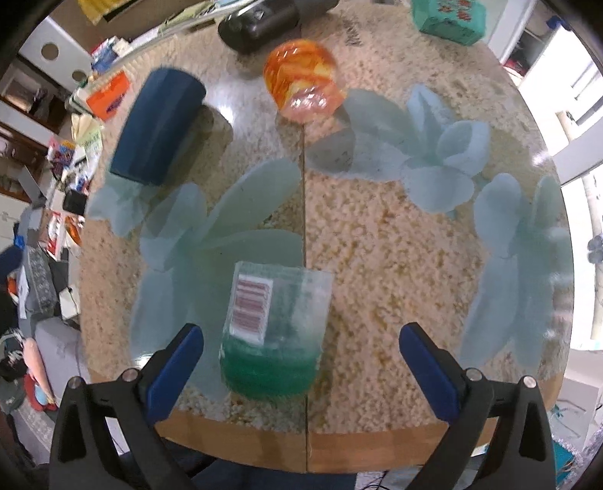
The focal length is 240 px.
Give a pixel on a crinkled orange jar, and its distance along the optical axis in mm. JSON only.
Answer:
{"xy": [300, 84], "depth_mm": 145}

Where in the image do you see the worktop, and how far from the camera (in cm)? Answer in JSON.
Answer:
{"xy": [377, 241], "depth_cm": 17.4}

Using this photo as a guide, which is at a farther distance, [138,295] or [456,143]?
[138,295]

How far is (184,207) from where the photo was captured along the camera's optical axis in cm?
20.5

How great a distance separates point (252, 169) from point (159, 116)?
112mm

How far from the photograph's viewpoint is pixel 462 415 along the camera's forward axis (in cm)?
4.3

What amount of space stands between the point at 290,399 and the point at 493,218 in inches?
9.50

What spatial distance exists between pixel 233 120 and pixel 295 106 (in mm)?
84

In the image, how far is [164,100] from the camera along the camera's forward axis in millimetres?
166

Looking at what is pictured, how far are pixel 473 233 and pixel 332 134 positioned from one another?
15.3 cm

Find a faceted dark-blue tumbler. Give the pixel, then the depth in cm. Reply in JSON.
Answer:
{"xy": [155, 130], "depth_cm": 17.2}

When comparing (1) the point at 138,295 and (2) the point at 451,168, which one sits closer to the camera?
(2) the point at 451,168

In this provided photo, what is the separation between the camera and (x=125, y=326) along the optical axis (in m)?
0.20

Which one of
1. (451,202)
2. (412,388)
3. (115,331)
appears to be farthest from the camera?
(115,331)

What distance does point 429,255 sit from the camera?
16.6 cm

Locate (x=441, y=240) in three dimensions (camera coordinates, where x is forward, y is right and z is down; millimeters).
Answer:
(167, 114, -5)

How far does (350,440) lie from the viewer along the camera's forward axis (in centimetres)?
14.9

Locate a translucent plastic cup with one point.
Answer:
(275, 333)

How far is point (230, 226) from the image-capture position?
0.19 metres

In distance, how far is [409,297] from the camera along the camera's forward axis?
164 millimetres

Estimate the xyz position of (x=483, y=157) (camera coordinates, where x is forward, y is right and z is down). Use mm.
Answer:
(171, 182, -92)
